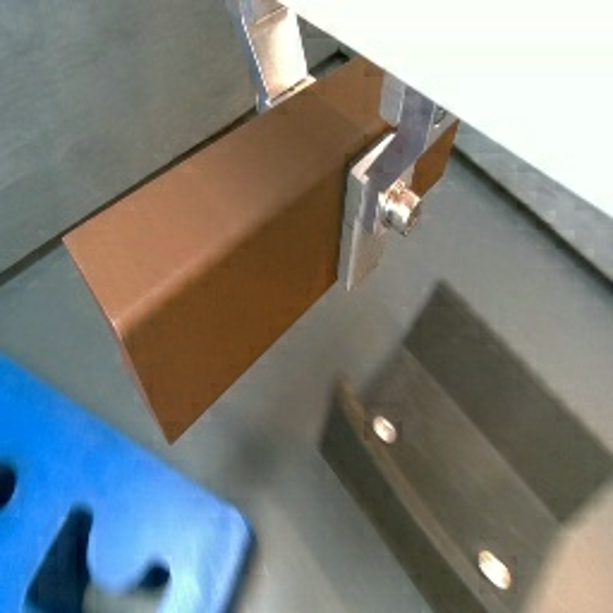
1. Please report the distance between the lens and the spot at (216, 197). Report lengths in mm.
Depth: 107 millimetres.
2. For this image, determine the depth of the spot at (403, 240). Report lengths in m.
Maybe 0.29 metres.
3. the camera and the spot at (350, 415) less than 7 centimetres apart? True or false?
False.
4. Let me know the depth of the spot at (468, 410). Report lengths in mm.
Roughly 229 millimetres from the viewpoint.
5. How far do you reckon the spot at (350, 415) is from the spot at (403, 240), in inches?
About 6 inches.
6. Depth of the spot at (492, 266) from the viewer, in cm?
Looks like 29 centimetres.
